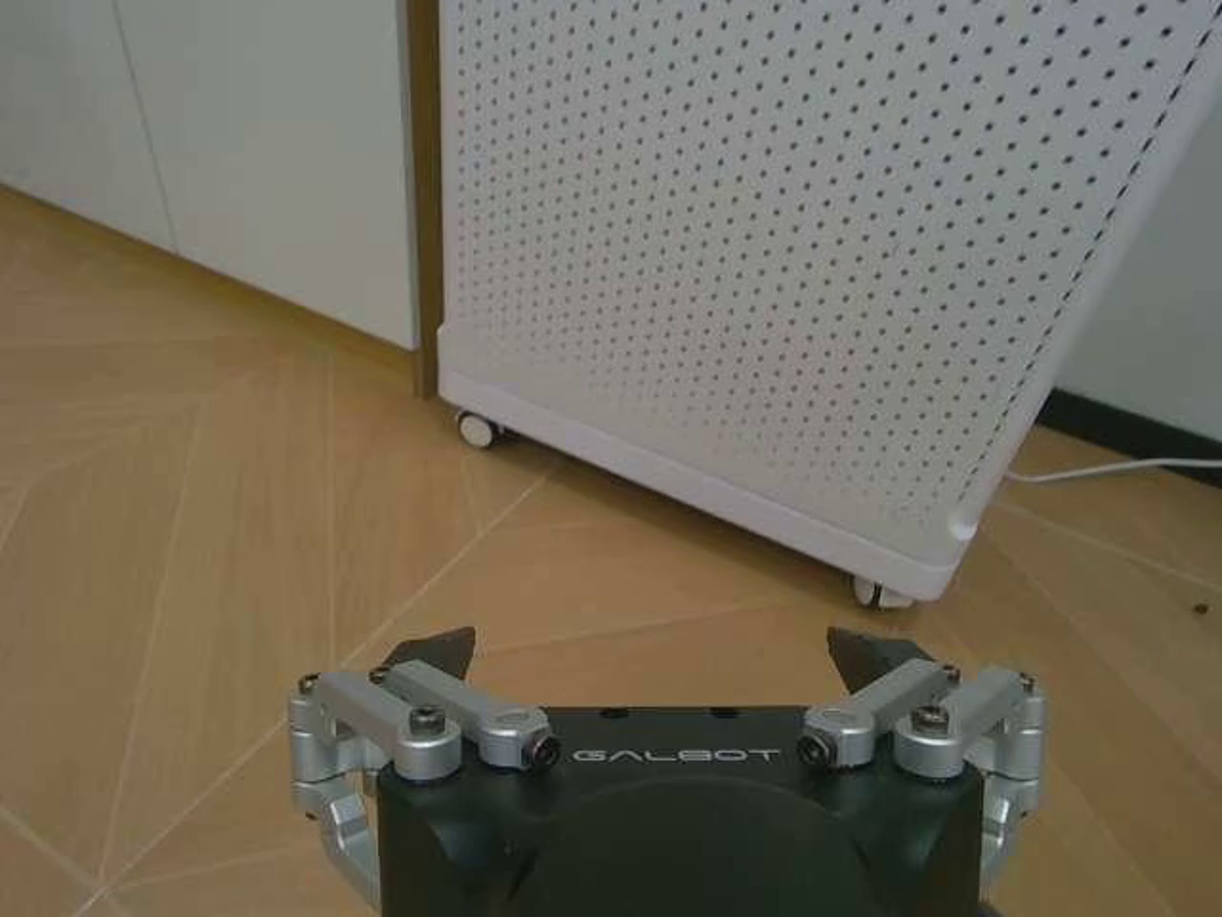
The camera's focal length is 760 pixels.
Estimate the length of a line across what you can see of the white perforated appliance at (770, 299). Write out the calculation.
Real span ≈ 56.6 cm
Edges: (445, 299), (1095, 299)
Span in the image = 1095 - 445 = 650 px
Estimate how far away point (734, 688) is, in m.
0.657
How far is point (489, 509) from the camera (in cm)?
80.0
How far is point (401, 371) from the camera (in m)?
0.966
